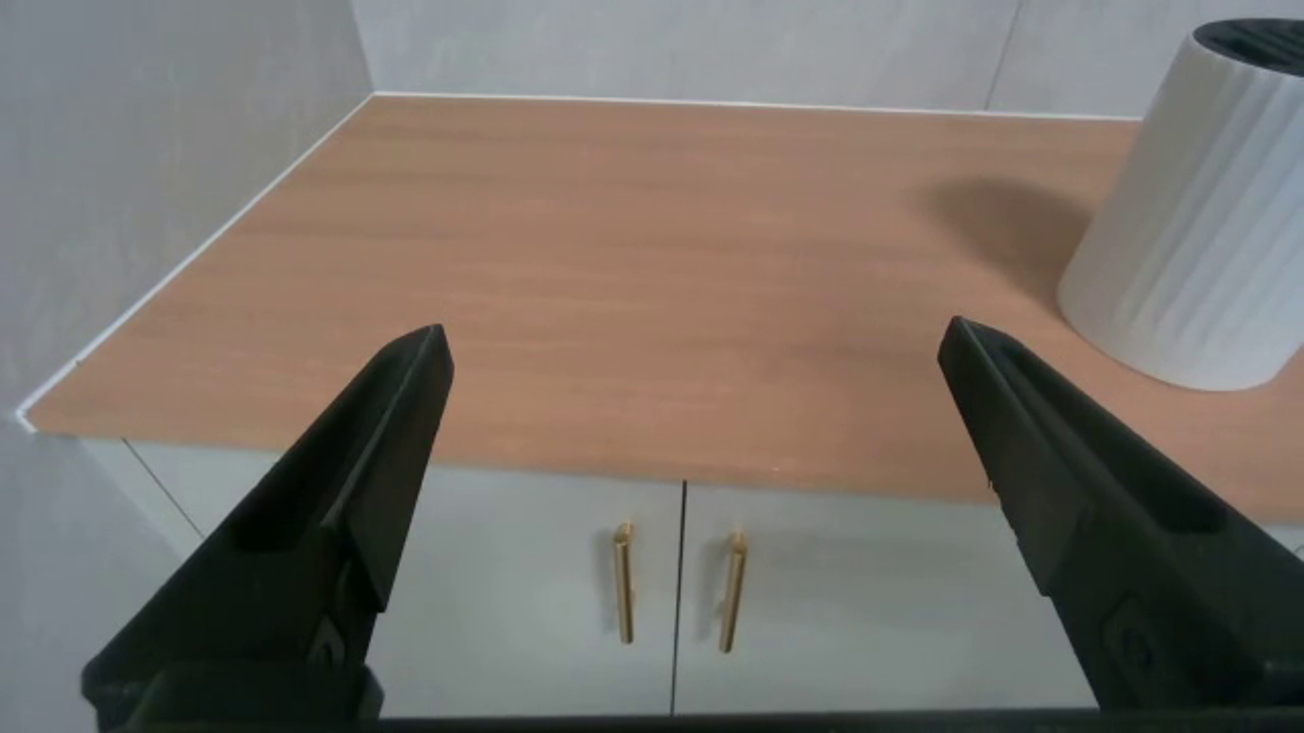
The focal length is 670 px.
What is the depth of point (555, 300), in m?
0.498
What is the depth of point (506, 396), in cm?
42.3
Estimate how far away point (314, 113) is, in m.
0.699
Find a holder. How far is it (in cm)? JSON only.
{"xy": [1199, 214], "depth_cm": 39.9}
